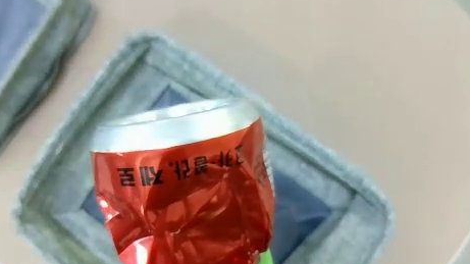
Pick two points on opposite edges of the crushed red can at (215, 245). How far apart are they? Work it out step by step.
Actual size ≈ 4.5 cm
Opposite edges: (121, 259), (270, 238)
Size in the image = √((270 - 121)² + (259 - 238)²) = 150 px
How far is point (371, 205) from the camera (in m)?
0.301
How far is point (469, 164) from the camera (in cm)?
35.5
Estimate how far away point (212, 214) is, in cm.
10.0
